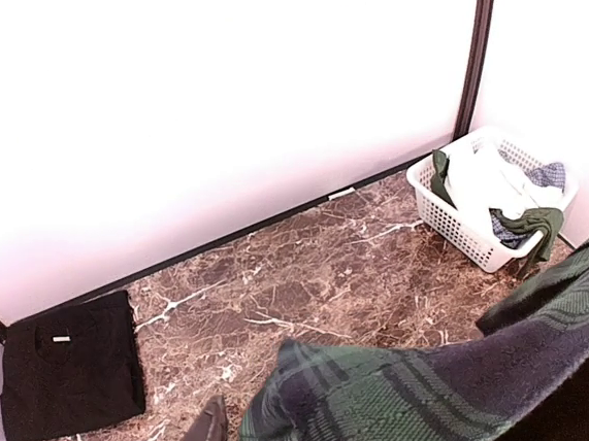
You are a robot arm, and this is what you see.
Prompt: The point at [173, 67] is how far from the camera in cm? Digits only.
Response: 45.0

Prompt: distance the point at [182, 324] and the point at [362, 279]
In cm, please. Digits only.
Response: 31.1

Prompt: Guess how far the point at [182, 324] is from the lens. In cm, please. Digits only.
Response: 54.3

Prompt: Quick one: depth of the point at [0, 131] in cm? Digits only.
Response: 36.0

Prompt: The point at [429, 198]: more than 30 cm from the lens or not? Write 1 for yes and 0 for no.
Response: 1

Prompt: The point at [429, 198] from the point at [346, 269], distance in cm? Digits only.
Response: 19.1

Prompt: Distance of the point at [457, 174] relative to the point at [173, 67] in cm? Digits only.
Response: 54.3

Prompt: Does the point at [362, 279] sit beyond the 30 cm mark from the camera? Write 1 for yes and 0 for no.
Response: 1

